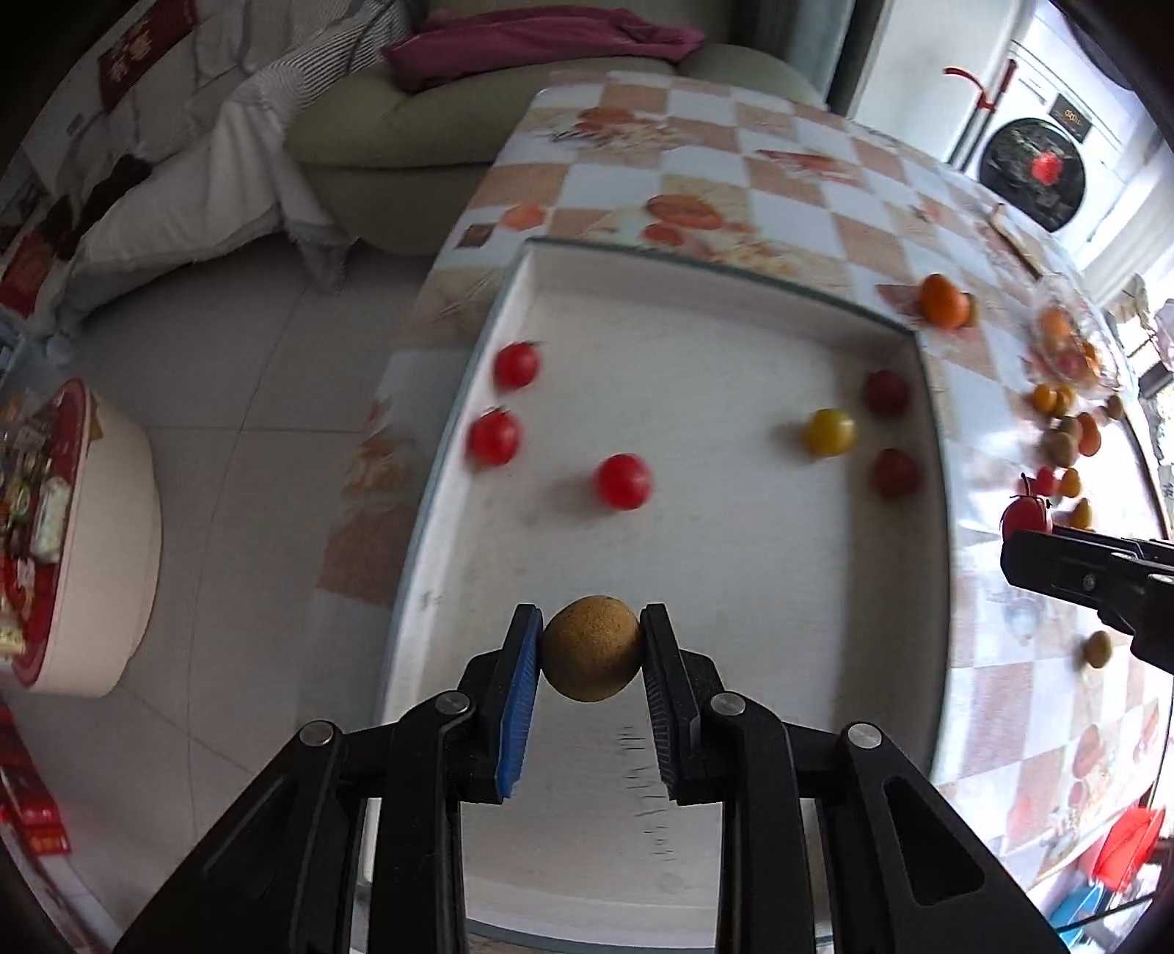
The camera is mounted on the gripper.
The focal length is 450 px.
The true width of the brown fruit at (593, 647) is 0.028 m.
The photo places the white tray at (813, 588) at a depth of 0.173 m.
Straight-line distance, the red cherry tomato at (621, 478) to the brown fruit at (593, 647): 0.077 m.
